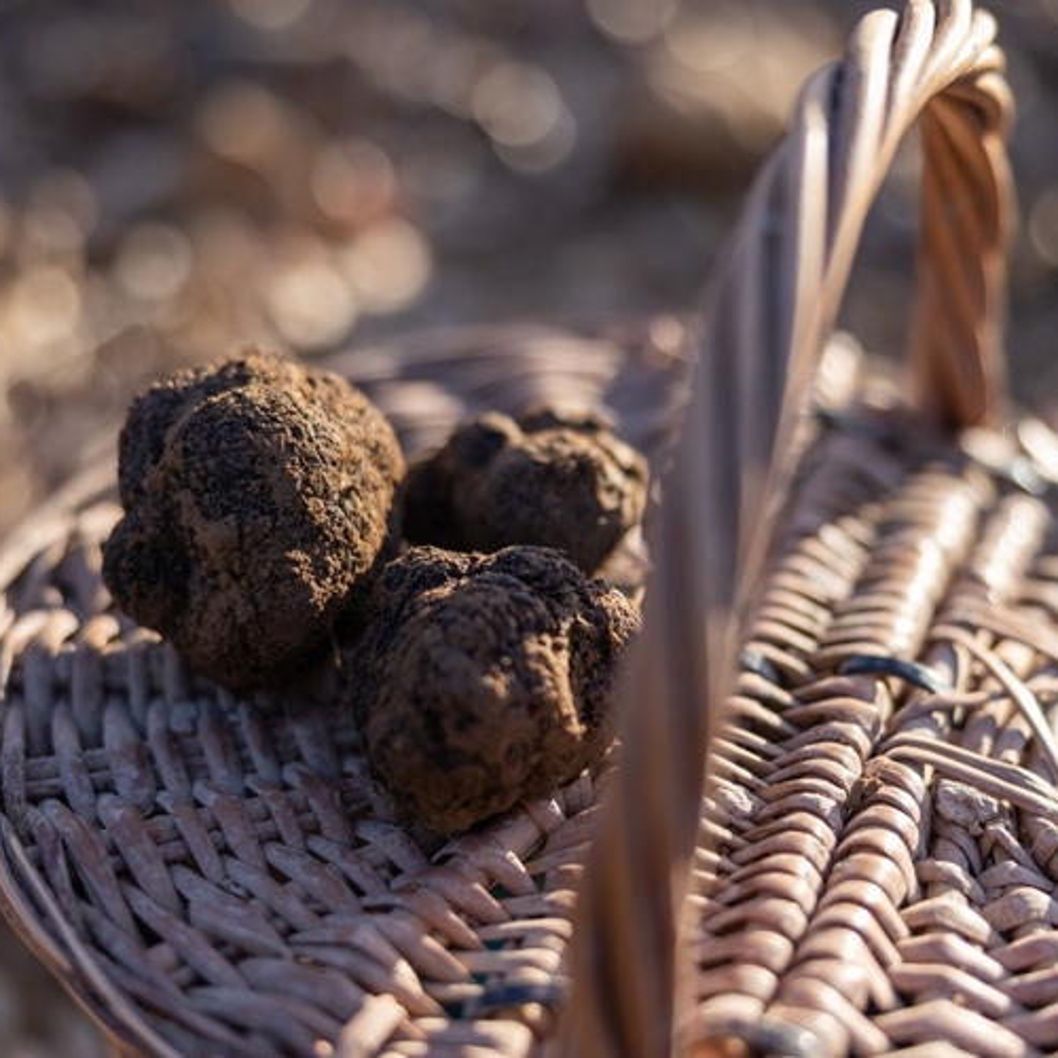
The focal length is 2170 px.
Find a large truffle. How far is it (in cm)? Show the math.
Pixel: (252, 515)
Edges: (210, 676), (290, 362)
Size in pixels = sqrt((290 - 210)^2 + (676 - 362)^2) = 324 px
Real size: about 6.2 cm
Distance from the camera = focal length * real size / size in pixels = 2170 * 6.2 / 324 = 41.5 cm
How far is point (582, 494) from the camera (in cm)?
43.7
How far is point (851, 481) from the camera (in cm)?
50.5
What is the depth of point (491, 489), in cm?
44.0
